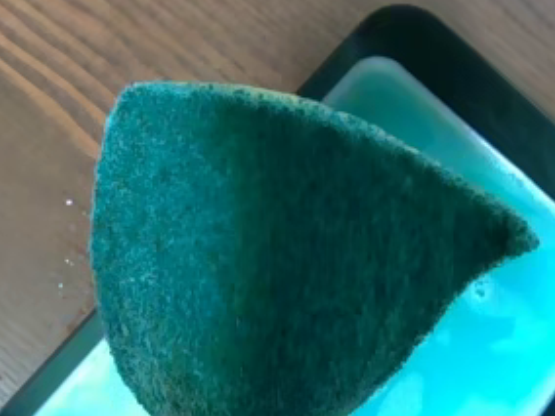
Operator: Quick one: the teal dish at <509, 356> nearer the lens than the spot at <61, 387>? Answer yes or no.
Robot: No
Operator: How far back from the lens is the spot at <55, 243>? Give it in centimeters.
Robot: Approx. 27.0 cm
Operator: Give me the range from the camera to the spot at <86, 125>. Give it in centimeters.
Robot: Approx. 28.5 cm
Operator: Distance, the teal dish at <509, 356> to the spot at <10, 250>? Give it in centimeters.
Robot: Approx. 22.8 cm
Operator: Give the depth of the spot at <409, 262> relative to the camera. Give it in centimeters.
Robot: Approx. 8.3 cm
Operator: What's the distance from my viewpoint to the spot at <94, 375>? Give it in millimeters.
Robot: Approx. 254 mm
